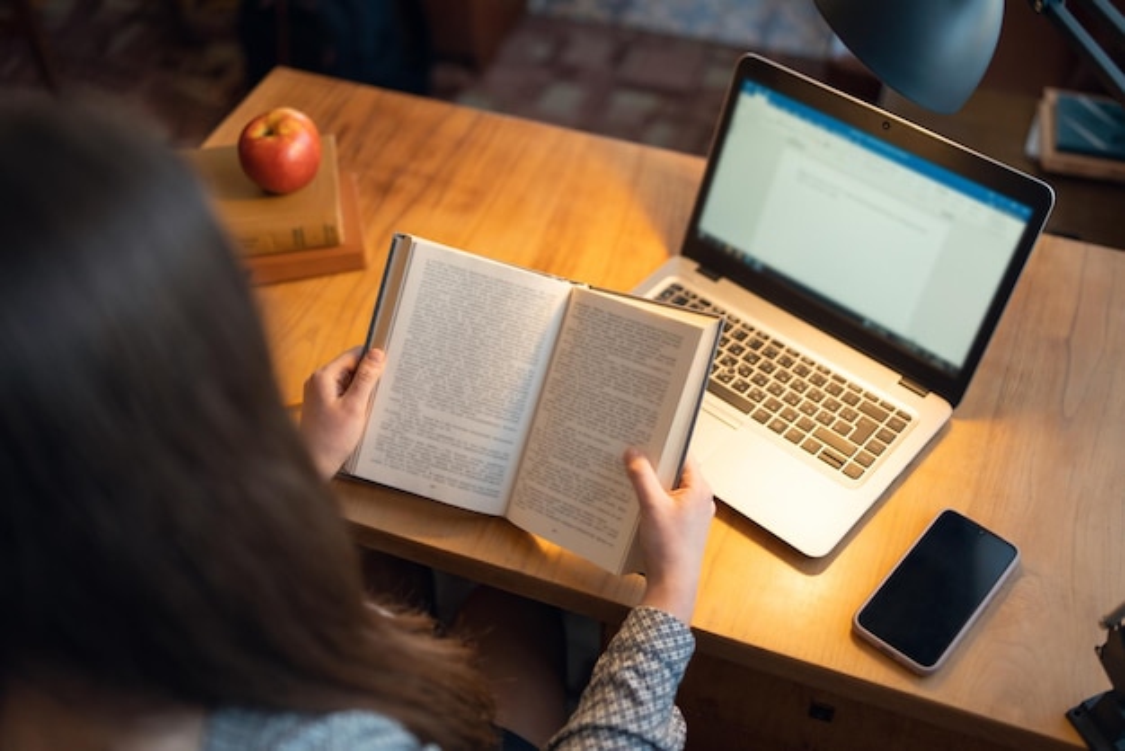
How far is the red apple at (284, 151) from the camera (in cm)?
111.3
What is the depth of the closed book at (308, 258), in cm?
110.8
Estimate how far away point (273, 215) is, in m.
1.11
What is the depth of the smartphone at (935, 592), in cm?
84.3
